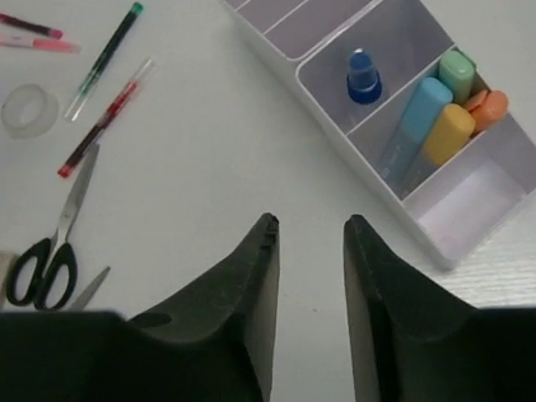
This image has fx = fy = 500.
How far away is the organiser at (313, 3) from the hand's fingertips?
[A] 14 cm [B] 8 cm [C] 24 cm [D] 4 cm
[C]
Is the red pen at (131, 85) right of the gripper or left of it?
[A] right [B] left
[B]
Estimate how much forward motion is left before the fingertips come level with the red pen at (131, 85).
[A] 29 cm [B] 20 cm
[A]
